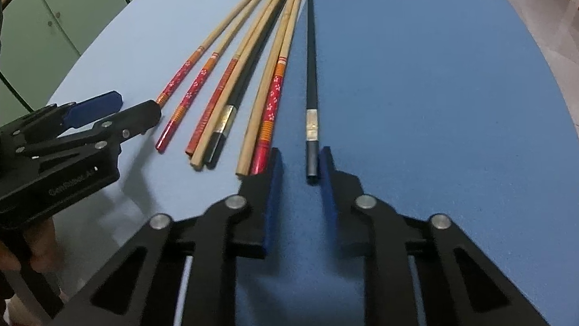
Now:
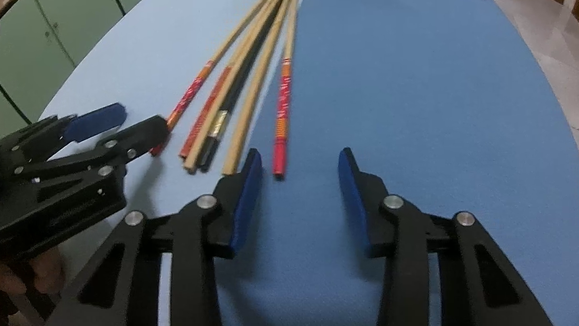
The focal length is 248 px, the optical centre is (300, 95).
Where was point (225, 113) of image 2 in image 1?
[231, 107]
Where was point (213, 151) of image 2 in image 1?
[220, 147]
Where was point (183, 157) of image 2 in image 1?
[189, 154]
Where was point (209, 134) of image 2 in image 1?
[216, 130]
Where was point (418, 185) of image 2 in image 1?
[426, 185]
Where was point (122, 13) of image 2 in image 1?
[126, 1]
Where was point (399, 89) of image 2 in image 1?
[410, 85]
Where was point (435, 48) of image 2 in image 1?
[445, 43]
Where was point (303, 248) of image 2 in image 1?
[311, 248]
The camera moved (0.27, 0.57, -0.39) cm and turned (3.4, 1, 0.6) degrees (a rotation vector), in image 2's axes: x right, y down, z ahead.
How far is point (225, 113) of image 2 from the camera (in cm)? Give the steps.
Match in image 1: (231, 107)
Lens distortion: small
With the camera's turn undone = (231, 107) rotated by (-3.4, -1, -0.6) degrees = (226, 123)
Shift in y = 123 - 113 = 10 px
Pixels from centre = 123 - 95 = 28 px
Depth = (focal length * move down - pixels from centre * move ahead) / shift = (248 * 0.57 - 28 * (-0.39)) / 10 = (141.36 - (-10.92)) / 10 = 152.28 / 10 = 15.2 cm
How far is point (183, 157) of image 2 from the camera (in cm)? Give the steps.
Match in image 1: (189, 154)
Lens distortion: too large to triangulate
Depth by eye: about 13.8 cm
